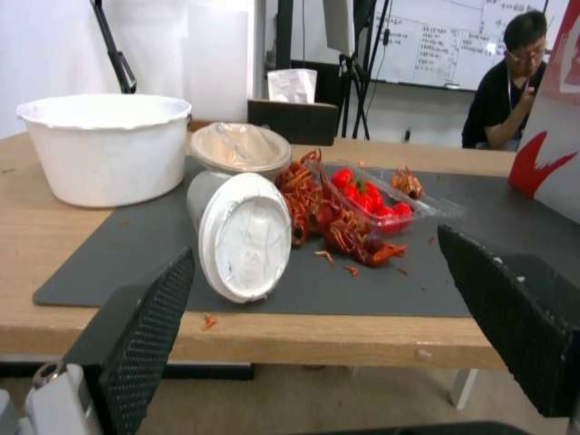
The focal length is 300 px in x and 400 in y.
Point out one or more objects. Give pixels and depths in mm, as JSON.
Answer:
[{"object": "cup", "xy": [238, 238], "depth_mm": 245}]

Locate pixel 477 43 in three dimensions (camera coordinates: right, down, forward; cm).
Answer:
(165.9, -116.3, 255.8)

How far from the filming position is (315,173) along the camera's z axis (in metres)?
0.476

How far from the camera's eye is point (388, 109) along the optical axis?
9.654ft

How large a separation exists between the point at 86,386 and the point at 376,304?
0.841ft

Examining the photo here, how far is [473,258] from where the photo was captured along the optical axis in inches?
3.76

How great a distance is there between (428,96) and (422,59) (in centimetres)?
42.2

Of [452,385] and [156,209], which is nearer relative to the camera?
[156,209]

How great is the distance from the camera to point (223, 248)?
238 mm

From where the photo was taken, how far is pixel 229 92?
30.67 inches

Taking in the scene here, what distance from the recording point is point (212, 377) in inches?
45.58

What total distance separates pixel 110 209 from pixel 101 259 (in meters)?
0.111

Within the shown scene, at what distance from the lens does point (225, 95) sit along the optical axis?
783mm

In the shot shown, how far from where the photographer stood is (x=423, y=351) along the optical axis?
24.9cm

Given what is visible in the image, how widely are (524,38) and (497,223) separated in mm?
1750

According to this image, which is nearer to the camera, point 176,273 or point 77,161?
point 176,273

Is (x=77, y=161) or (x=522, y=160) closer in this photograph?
(x=77, y=161)

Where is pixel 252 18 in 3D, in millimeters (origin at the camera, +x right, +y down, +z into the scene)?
(-92, -377, 729)
